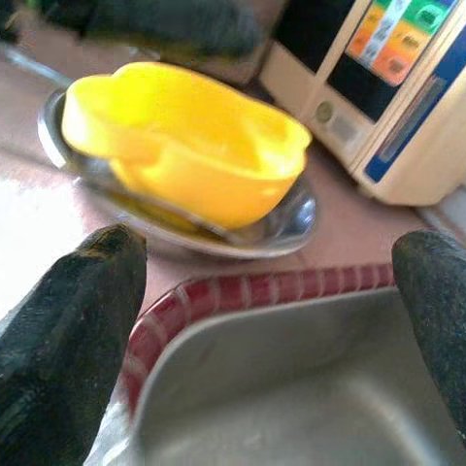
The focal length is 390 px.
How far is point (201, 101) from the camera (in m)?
0.247
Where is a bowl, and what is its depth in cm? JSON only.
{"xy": [207, 146], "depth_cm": 25.4}
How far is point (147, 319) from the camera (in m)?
0.170
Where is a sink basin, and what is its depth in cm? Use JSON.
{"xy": [318, 381], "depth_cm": 36.2}
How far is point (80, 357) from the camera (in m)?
0.062
